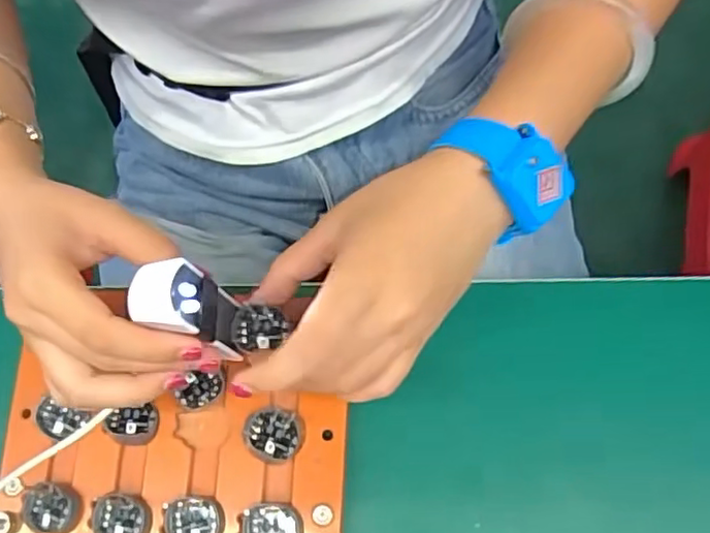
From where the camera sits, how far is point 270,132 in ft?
1.388

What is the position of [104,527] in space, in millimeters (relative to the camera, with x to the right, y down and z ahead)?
(-131, 136, 311)

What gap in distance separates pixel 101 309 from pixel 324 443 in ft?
0.462

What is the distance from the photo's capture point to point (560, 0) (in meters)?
0.342

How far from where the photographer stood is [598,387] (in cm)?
35.8

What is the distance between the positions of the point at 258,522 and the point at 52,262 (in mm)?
163

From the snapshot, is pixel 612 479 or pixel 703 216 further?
pixel 703 216

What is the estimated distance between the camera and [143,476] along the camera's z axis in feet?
1.063

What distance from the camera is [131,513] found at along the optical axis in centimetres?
31.1

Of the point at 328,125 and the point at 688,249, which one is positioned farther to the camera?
the point at 688,249

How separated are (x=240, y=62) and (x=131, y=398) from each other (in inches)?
8.09

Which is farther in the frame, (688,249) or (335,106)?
(688,249)

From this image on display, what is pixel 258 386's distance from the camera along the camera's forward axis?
0.256m

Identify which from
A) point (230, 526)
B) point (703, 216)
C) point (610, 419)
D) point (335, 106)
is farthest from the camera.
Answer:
point (703, 216)

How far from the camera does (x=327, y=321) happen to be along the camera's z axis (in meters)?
0.253

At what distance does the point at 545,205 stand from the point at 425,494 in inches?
6.19

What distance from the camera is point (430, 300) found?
27.7 cm

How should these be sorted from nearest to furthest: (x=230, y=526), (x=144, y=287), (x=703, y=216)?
(x=144, y=287) → (x=230, y=526) → (x=703, y=216)

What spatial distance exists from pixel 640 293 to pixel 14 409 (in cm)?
34.9

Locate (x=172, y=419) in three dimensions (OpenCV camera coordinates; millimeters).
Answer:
(-100, 84, 336)

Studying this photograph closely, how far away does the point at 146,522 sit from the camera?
1.020ft

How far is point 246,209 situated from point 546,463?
269 millimetres

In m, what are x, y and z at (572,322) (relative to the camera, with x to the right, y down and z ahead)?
(0.114, 0.033, 0.372)
